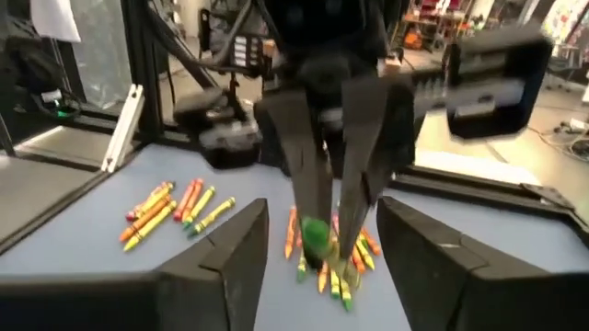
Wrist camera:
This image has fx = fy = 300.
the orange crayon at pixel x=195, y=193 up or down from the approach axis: down
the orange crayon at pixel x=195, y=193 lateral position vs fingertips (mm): 152 to the left
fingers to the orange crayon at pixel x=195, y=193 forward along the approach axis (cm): 29
